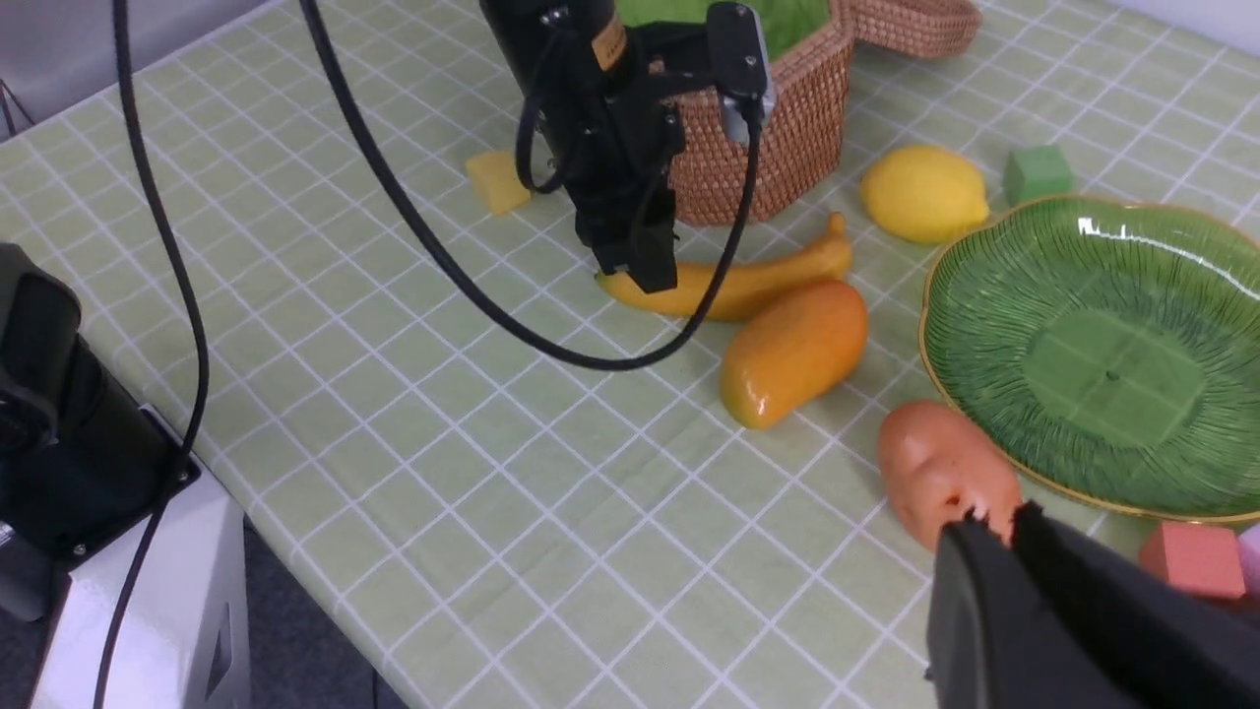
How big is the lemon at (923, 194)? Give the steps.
True span ≈ 8.0 cm
Edge pixels: (865, 206), (982, 182)
Apparent span = √((982 - 865)² + (206 - 182)²) = 119 px
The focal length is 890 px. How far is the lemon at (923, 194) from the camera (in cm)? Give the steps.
Depth = focal length · true span / apparent span = 890 · 8.0 / 119 = 59.8 cm
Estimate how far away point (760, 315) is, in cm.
56.6
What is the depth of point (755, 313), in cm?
61.3
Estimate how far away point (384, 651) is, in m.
0.51
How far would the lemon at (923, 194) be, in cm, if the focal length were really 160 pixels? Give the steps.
Depth = focal length · true span / apparent span = 160 · 8.0 / 119 = 10.8 cm
